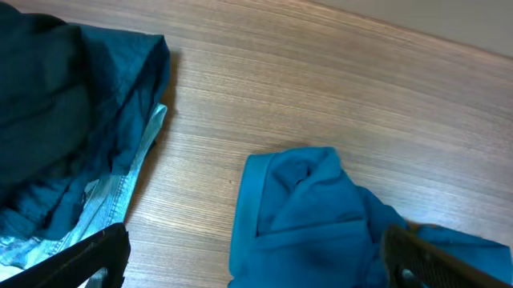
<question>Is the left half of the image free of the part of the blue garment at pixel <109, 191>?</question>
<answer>No.</answer>
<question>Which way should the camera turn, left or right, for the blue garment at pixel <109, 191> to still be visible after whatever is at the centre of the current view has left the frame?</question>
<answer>Left.</answer>
